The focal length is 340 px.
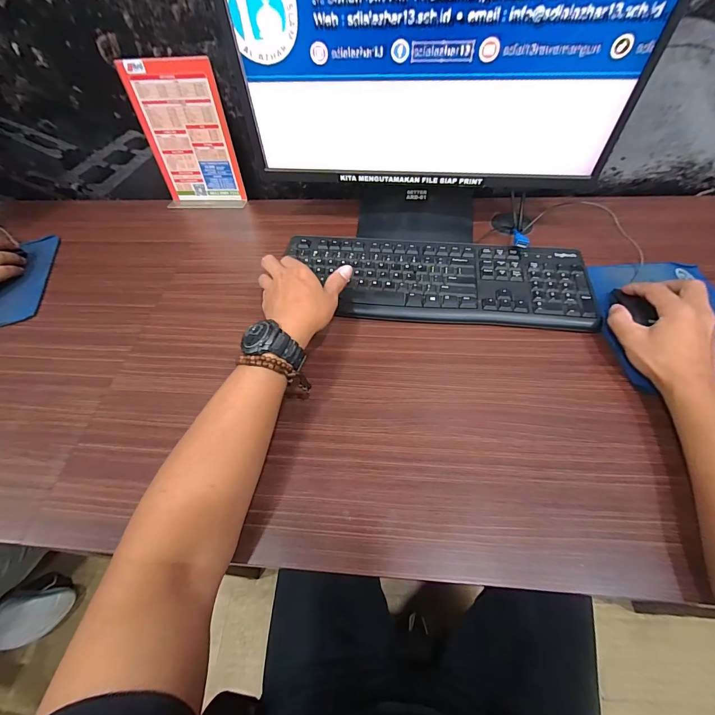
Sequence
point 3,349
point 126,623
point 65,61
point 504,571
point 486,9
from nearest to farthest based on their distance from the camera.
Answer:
point 126,623 → point 504,571 → point 486,9 → point 3,349 → point 65,61

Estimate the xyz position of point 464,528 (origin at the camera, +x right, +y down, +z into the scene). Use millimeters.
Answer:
(99, 159, 314)

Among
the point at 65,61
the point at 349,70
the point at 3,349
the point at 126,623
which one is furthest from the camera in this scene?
the point at 65,61

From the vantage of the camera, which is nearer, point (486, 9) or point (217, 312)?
point (486, 9)

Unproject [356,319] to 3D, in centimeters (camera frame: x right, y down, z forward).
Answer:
(-0.2, -5.2, 46.2)

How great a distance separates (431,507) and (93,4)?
786 millimetres

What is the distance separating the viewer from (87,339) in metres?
0.479

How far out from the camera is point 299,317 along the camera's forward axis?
35.8 cm

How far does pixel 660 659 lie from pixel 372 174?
1.269m

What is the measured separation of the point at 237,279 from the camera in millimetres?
544

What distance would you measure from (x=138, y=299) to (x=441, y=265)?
45.9 cm

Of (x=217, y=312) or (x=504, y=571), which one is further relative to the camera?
(x=217, y=312)

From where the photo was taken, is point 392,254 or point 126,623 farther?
point 392,254

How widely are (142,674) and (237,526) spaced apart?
113mm

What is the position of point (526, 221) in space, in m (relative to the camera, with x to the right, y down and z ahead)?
(0.280, -0.225, 0.560)

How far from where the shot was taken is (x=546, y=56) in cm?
38.7

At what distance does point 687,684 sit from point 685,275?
37.99 inches

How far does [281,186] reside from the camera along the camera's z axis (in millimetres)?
662

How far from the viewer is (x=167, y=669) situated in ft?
0.665

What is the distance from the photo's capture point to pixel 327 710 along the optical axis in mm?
417

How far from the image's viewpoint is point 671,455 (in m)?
0.338

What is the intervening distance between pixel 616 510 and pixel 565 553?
68mm

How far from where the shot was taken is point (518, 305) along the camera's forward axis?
0.442 meters
